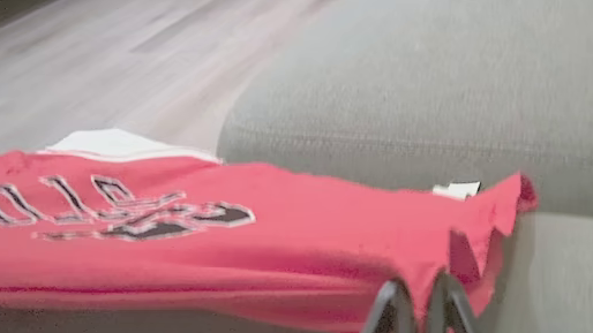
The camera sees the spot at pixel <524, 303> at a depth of 249 mm.
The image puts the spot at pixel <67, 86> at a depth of 1731 mm.
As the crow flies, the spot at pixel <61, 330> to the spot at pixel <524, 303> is 227 mm.
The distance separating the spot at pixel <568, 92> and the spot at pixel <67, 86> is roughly 1533 mm.
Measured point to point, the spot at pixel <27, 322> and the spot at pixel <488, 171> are 326 mm apart.
